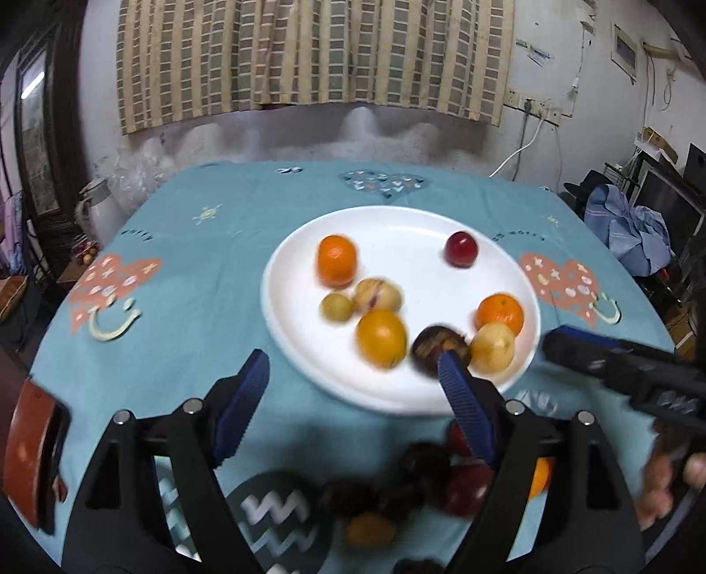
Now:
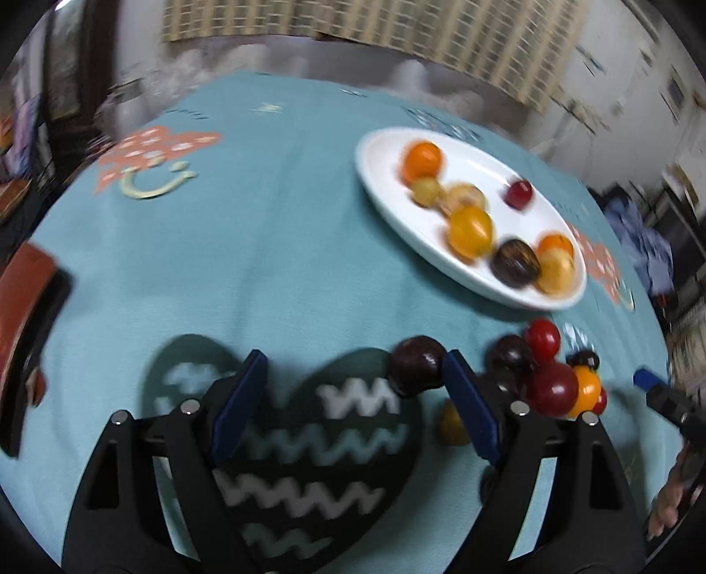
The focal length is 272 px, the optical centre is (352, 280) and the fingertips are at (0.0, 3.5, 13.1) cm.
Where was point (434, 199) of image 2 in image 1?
[347, 303]
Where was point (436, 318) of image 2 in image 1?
[345, 436]
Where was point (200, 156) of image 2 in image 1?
[144, 291]
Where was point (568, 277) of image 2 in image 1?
[504, 356]
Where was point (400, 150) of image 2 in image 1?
[314, 249]
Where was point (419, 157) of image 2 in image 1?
[326, 259]
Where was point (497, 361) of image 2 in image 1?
[409, 475]
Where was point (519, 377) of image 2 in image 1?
[435, 483]
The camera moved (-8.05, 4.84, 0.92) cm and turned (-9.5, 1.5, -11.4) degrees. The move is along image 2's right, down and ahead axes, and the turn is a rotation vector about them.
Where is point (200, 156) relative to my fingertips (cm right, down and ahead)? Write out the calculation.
Same point in image 1: (144, 291)
Lens distortion: too large to triangulate
Depth ≈ 21.3 cm
Right of the camera ≈ -14.7 cm
Down from the camera ≈ -12.0 cm
From the fingertips = (right, down, depth) - fingertips = (-14.7, -12.0, 21.3) - (0.0, 3.5, 13.1) = (-14.7, -15.5, 8.2) cm
Between the fingers? no
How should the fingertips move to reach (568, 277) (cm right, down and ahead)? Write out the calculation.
Same point in image 1: (504, 356)
Lens distortion: too large to triangulate
Depth ≈ 17.1 cm
Right of the camera ≈ 17.8 cm
Down from the camera ≈ -0.2 cm
From the fingertips = (right, down, depth) - fingertips = (17.8, -0.2, 17.1) - (0.0, 3.5, 13.1) = (17.8, -3.7, 4.0) cm
Between the fingers? no
